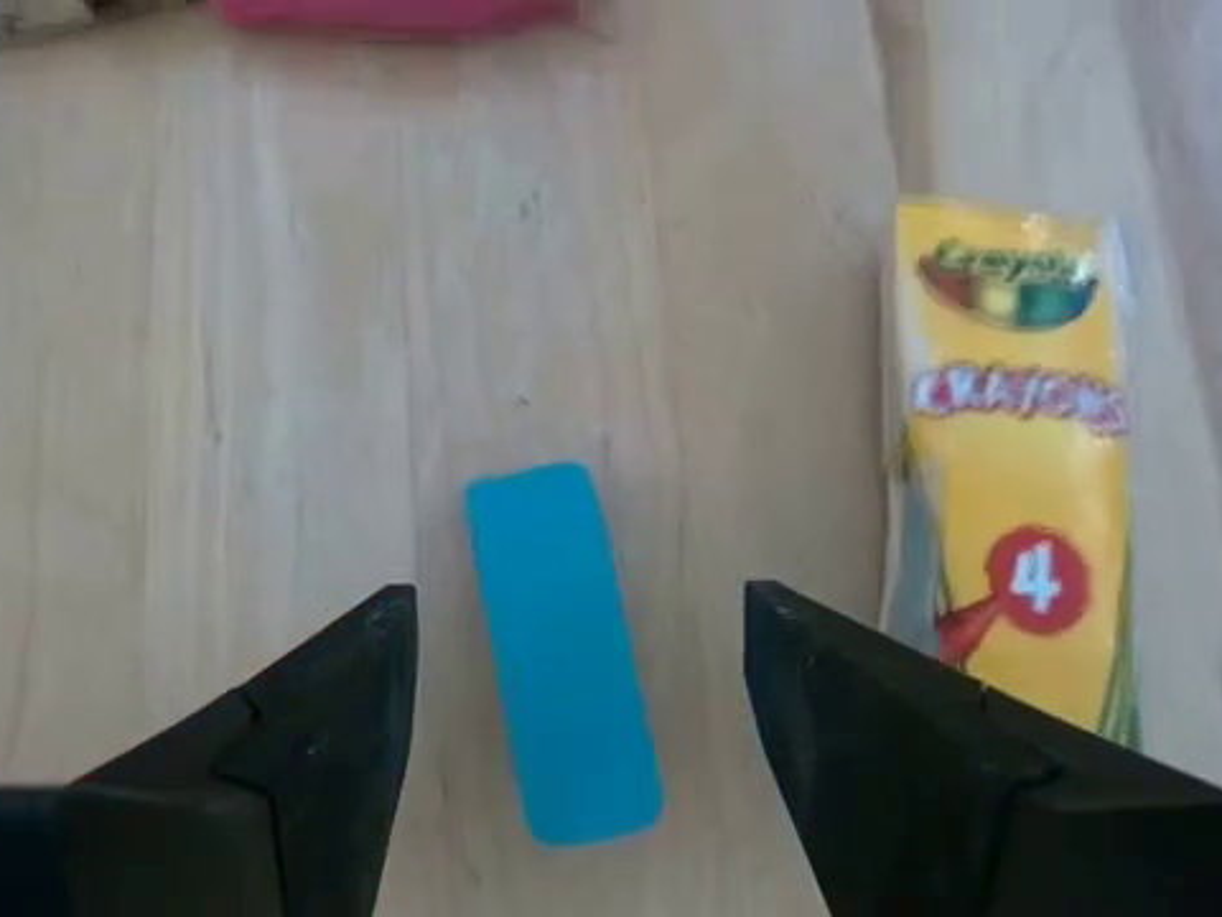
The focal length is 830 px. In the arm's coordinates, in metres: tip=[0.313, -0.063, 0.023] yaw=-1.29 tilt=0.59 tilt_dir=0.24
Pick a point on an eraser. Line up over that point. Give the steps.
Eraser: pixel (561, 648)
Going straight down, the gripper lands at: (557, 623)
Offset right in the picture ≈ 0.000 m
Offset up in the picture ≈ -0.004 m
Picture right, in the arm's axes = (cos(yaw), sin(yaw)) = (cos(-1.29), sin(-1.29)) = (0.277, -0.961)
Picture up, in the arm's axes = (-sin(yaw), cos(yaw)) = (0.961, 0.277)
Move = offset right · picture right + offset up · picture up = 0.000 · (0.277, -0.961) + (-0.004) · (0.961, 0.277) = (-0.004, -0.001) m
New position = tip + move = (0.313, -0.063) + (-0.004, -0.001) = (0.309, -0.064) m
Distance to move = √((-0.004)² + (-0.001)²) = 0.004 m
Lined up before moving (within 0.02 m)? 0.004 < 0.02, so yes
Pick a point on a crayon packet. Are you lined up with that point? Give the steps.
Crayon packet: pixel (1019, 454)
Going straight down, the gripper lands at: (557, 623)
Offset right in the picture ≈ 0.073 m
Offset up in the picture ≈ 0.026 m
Picture right, in the arm's axes = (cos(yaw), sin(yaw)) = (cos(-1.29), sin(-1.29)) = (0.277, -0.961)
Picture up, in the arm's axes = (-sin(yaw), cos(yaw)) = (0.961, 0.277)
Move = offset right · picture right + offset up · picture up = 0.073 · (0.277, -0.961) + 0.026 · (0.961, 0.277) = (0.045, -0.063) m
New position = tip + move = (0.313, -0.063) + (0.045, -0.063) = (0.358, -0.126) m
Distance to move = √(0.045² + (-0.063)²) = 0.077 m
Lined up (within 0.02 m)? 0.077 ≥ 0.02, so no
